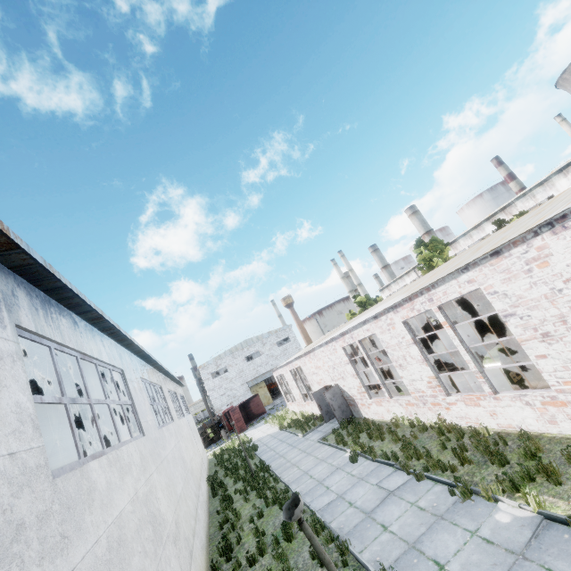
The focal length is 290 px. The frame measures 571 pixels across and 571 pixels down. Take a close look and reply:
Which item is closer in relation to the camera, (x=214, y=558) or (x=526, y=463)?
(x=526, y=463)

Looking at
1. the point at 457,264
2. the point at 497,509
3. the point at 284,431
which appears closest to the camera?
the point at 497,509

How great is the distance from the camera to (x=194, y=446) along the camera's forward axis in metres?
21.2

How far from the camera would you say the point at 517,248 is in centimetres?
698

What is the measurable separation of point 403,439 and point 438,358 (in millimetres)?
12274

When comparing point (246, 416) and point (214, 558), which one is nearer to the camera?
point (214, 558)

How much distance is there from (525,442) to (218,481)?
16895 mm

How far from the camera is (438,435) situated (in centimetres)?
1064

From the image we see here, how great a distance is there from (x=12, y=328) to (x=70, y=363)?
701 centimetres

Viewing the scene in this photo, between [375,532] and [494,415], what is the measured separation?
520 cm

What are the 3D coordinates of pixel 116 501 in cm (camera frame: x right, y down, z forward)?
(-287, 368, 485)

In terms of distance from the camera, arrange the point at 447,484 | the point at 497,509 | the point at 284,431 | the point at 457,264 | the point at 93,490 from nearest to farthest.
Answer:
the point at 93,490, the point at 497,509, the point at 447,484, the point at 457,264, the point at 284,431

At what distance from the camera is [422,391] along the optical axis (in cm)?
1178

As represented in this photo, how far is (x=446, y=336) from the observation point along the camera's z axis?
23594 millimetres

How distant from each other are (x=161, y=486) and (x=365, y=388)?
11287mm

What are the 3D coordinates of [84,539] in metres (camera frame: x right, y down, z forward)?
(-2.51, 3.17, 3.57)

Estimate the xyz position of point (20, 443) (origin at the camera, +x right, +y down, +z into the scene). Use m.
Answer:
(-2.89, 1.73, 3.12)

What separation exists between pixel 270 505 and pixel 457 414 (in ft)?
27.7

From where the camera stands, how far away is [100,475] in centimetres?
466

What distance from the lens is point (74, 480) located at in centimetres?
386

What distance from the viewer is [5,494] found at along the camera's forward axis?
266 cm

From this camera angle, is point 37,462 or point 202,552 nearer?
point 37,462

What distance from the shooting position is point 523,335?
7555mm
